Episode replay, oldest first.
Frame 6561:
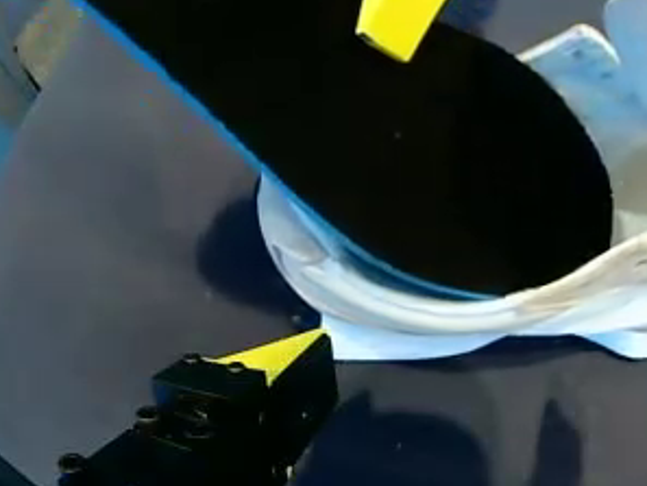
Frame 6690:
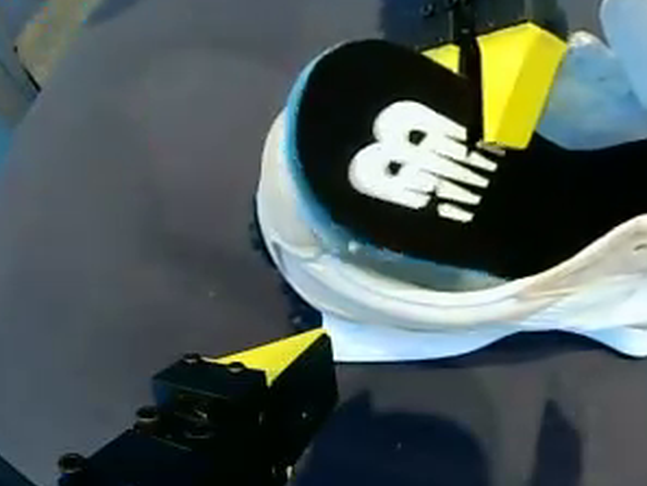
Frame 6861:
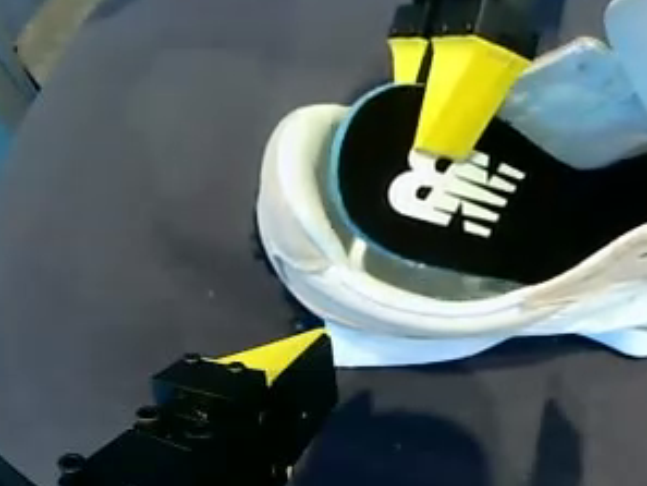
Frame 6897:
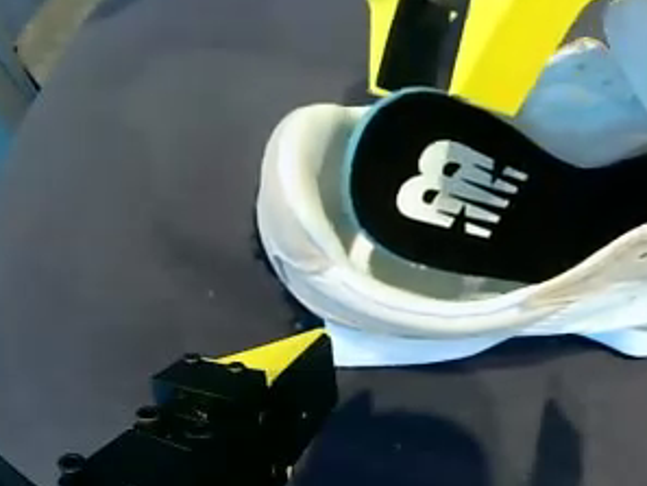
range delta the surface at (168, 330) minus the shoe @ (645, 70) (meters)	0.14
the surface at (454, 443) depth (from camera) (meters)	0.20
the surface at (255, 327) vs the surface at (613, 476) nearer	surface at (613, 476)
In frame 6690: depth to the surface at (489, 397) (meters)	0.20
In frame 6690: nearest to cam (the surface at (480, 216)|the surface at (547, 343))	surface at (480, 216)
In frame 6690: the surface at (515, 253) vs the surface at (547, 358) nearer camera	surface at (515, 253)
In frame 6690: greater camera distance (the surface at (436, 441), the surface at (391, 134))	surface at (436, 441)
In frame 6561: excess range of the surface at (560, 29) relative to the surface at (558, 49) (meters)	0.14
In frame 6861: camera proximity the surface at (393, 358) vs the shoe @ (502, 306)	shoe @ (502, 306)
